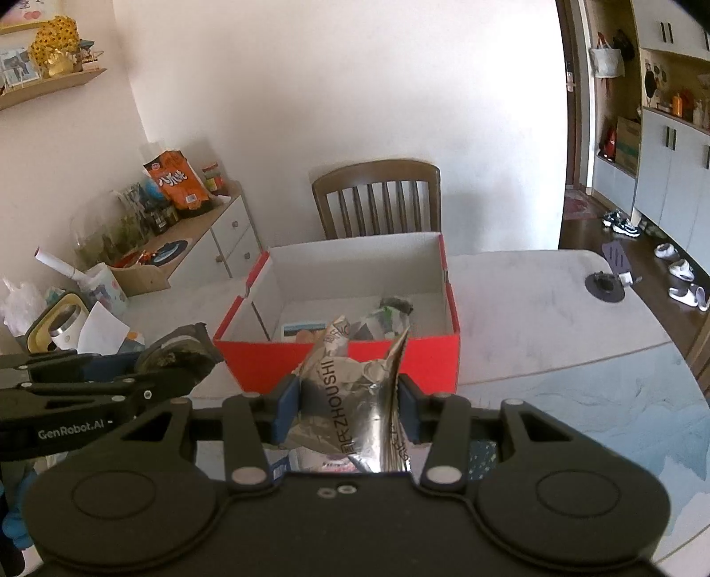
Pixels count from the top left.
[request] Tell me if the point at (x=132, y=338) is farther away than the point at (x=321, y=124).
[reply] no
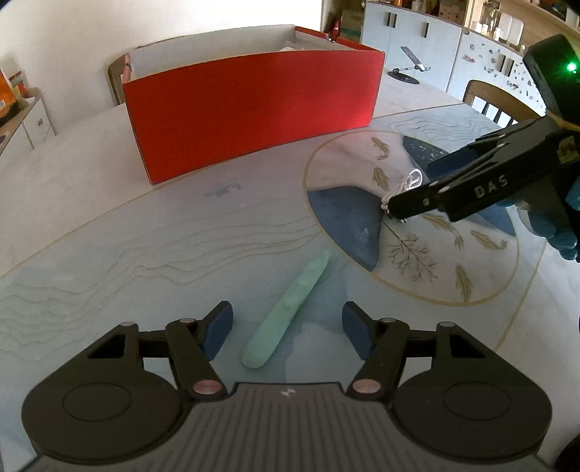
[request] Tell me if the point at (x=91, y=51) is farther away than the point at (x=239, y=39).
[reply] yes
